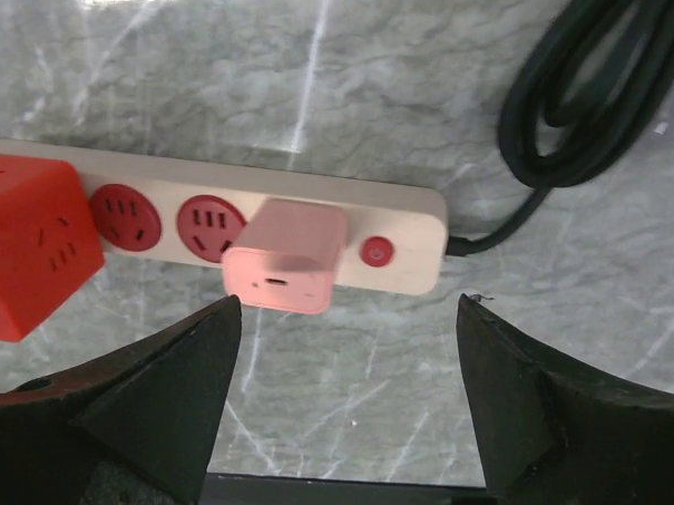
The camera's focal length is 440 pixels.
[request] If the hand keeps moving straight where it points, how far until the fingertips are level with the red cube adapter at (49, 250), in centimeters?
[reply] Around 3.9 cm forward.
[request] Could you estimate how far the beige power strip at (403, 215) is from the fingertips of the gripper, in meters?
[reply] I'd put it at 0.065 m.
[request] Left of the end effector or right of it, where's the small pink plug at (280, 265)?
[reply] That's left.
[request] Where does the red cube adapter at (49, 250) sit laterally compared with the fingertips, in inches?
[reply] Close to 5.1 in to the left.
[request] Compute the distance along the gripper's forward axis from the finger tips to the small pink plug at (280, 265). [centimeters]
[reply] I'd say 2.1 cm.
